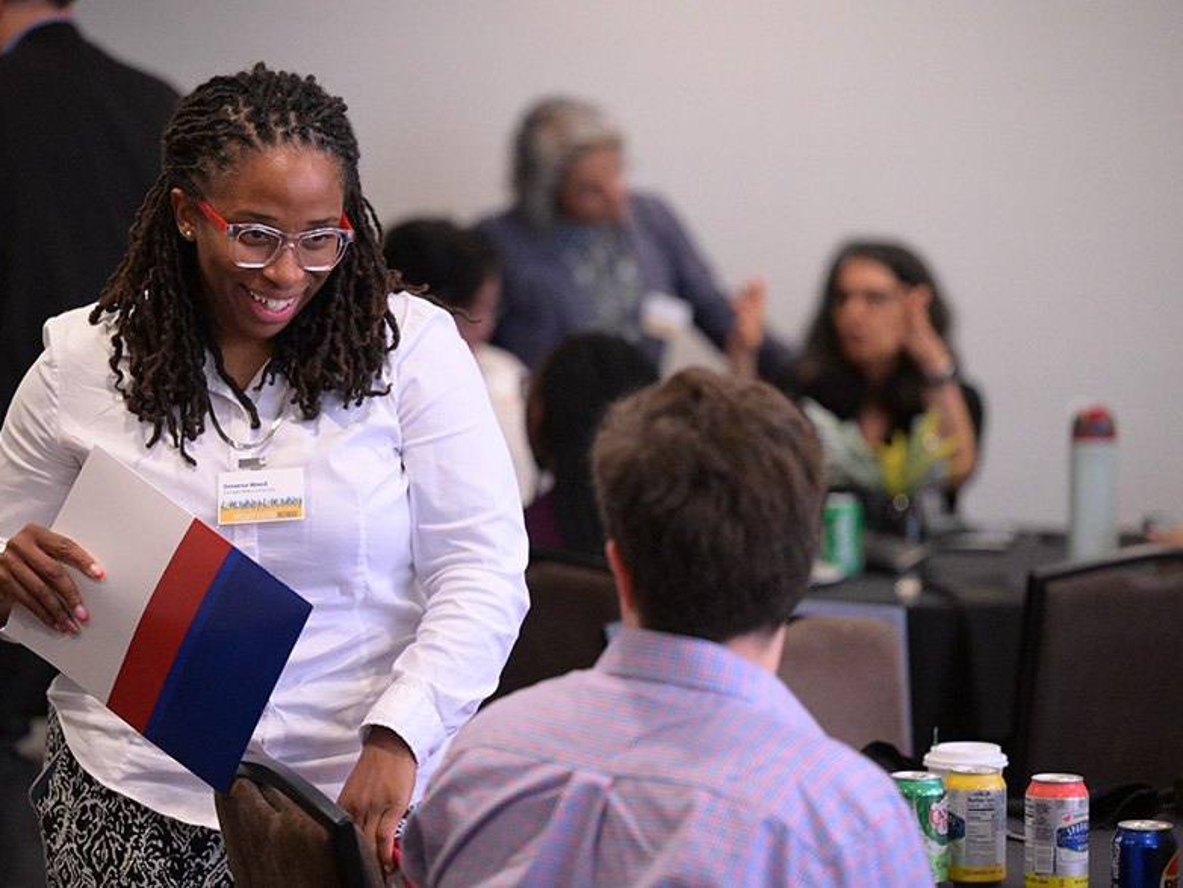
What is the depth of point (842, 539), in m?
6.67
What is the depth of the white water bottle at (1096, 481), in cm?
674.6
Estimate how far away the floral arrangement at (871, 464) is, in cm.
734.8
